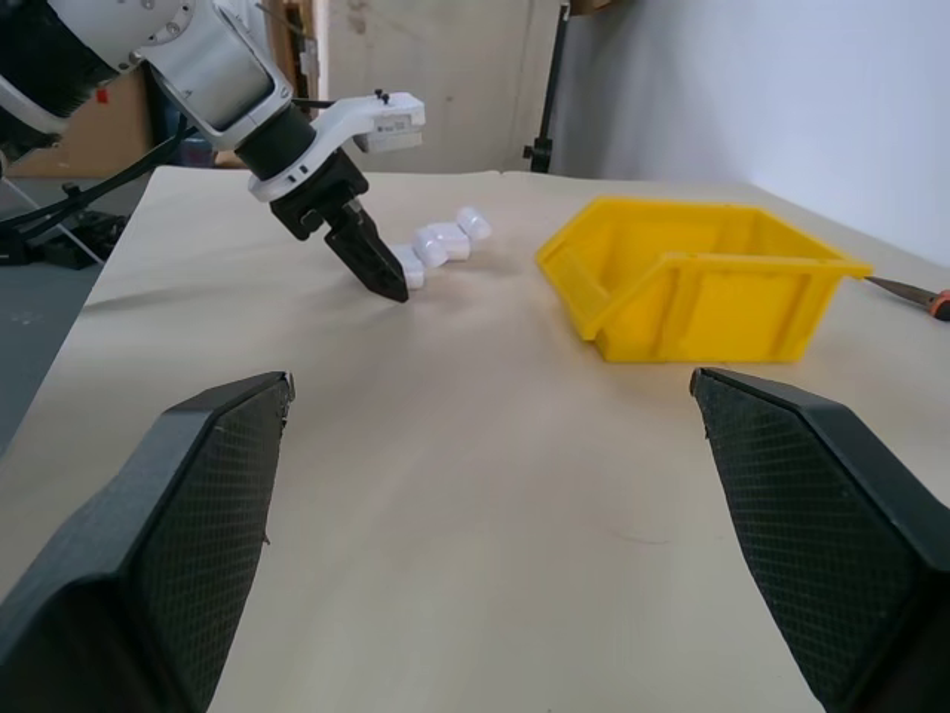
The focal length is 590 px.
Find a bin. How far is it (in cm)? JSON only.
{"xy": [661, 281], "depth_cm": 34.4}
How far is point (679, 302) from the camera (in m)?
0.35
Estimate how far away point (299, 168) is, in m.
0.36
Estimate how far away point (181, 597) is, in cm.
6.2
